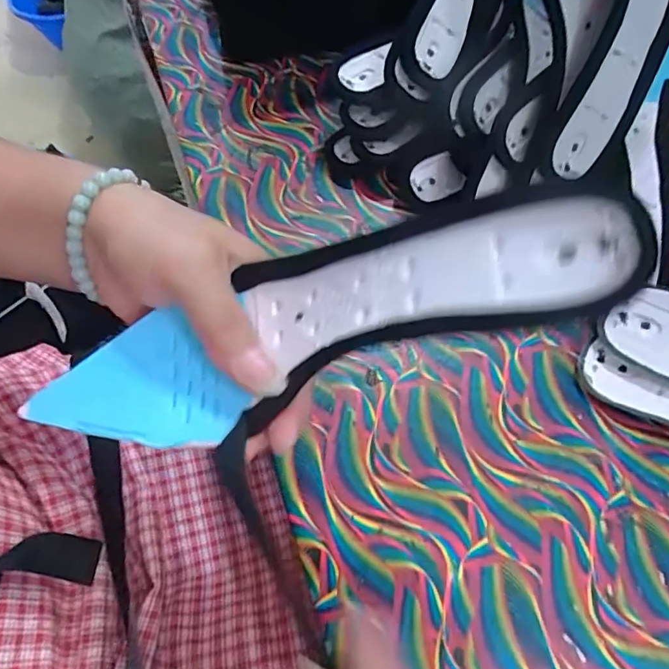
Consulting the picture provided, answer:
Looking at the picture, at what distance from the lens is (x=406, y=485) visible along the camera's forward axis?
0.918 feet

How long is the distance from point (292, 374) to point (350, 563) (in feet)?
0.372

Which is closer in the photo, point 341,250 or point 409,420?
point 341,250

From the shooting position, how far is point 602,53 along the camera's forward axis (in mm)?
297

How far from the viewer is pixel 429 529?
27.0cm

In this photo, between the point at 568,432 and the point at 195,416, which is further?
the point at 568,432

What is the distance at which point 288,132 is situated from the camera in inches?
16.13

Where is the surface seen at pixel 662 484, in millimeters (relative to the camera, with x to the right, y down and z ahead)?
(178, 82, 285)

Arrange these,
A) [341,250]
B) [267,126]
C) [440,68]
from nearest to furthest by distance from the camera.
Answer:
1. [341,250]
2. [440,68]
3. [267,126]

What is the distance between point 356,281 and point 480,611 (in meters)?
0.175

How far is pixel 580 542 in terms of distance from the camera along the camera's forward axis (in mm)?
270

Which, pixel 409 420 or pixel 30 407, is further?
pixel 409 420

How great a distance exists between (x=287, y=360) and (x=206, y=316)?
0.038 metres

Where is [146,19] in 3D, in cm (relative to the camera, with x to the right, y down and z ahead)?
(-18.0, -30.1, 48.2)

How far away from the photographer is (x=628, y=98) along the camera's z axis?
30.9 cm

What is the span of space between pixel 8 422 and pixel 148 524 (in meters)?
0.124

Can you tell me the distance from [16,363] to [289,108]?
308mm

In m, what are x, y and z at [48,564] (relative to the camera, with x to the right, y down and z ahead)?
(-0.155, 0.125, 0.279)

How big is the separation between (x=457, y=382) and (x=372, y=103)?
0.210m

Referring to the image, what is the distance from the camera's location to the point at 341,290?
20.4cm

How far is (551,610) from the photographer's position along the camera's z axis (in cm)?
25.5

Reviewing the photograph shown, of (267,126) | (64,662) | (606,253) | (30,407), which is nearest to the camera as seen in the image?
(606,253)

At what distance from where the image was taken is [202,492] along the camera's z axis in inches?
15.84
